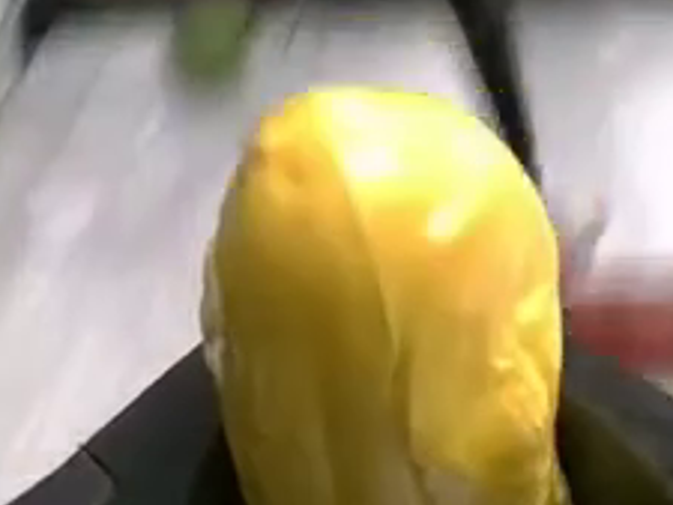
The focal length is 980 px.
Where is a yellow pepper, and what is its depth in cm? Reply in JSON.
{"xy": [390, 380], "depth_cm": 7.3}
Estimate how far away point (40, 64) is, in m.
0.694
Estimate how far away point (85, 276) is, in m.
0.505
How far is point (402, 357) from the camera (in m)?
0.073
